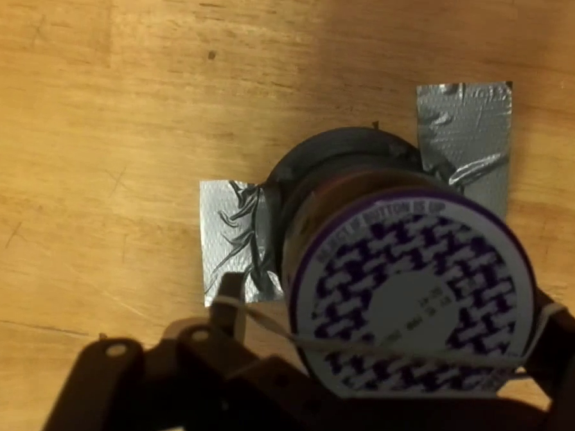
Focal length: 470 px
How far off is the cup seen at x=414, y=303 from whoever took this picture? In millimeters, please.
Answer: Approx. 130 millimeters
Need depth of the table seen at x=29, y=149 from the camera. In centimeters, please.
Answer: Approx. 25.3 centimeters
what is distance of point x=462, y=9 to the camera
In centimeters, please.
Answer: Approx. 23.6 centimeters
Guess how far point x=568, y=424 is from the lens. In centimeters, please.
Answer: Approx. 7.7 centimeters
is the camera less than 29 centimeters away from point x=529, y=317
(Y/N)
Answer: Y
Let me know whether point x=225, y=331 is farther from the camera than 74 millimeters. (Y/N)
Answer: Y
